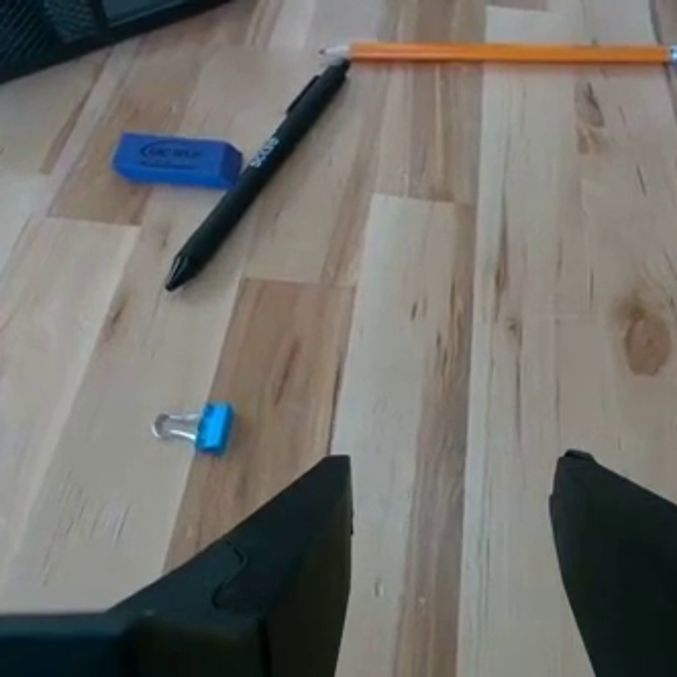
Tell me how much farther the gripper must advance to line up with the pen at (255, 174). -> About 176 millimetres.
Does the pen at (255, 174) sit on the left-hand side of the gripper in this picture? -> yes
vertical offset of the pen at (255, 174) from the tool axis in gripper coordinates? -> 40 millimetres up.
